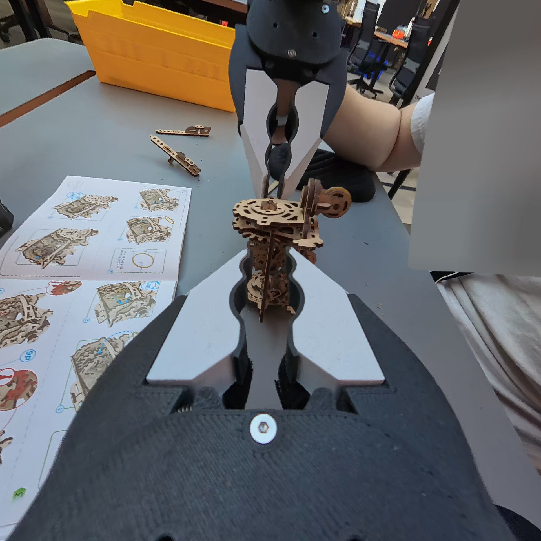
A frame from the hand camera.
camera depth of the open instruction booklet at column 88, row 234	0.219 meters
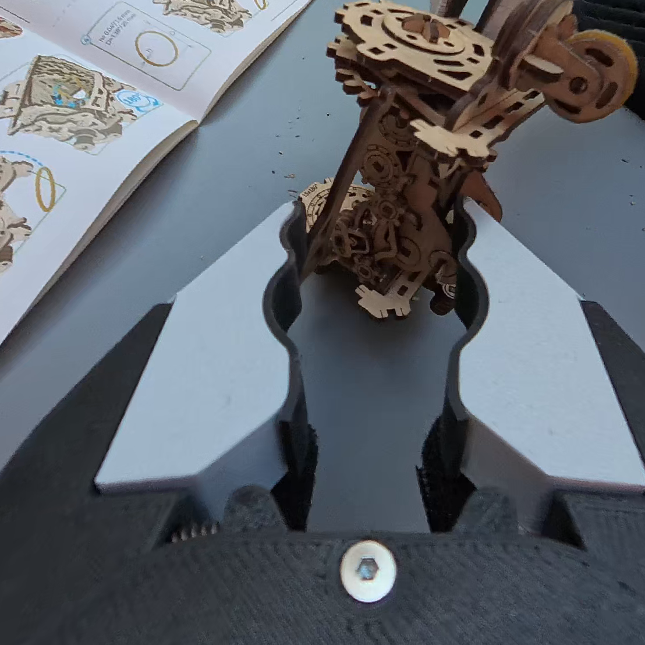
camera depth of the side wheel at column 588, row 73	0.095 meters
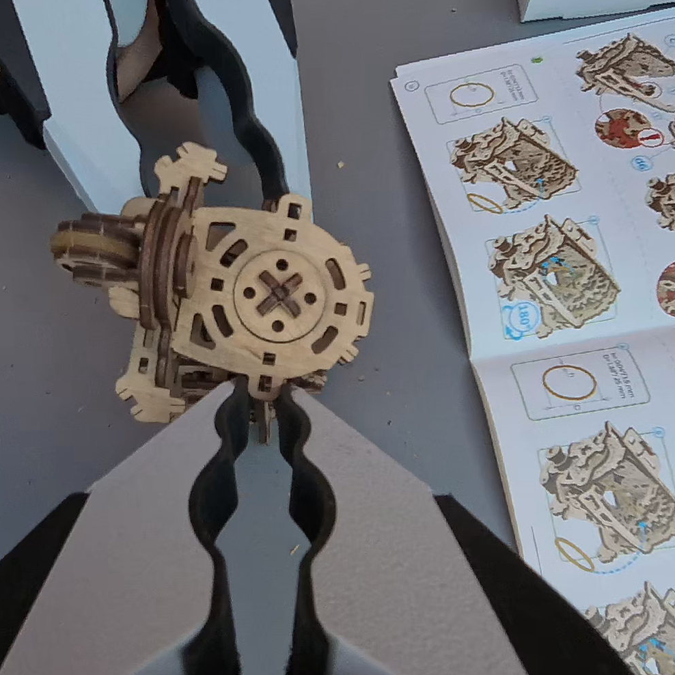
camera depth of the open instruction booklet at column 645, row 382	0.223 meters
